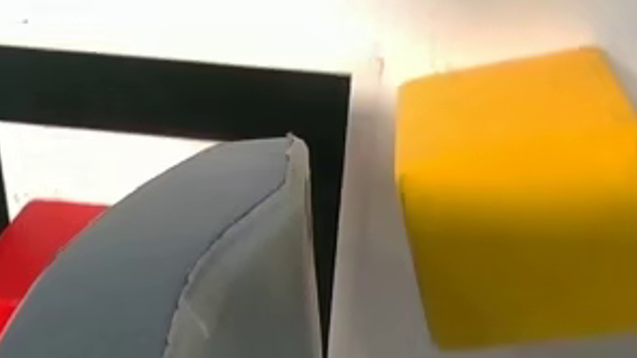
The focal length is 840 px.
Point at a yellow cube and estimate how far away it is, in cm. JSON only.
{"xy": [524, 181], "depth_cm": 13.8}
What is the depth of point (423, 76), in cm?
17.1
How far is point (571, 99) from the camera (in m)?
0.15
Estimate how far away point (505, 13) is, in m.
0.16
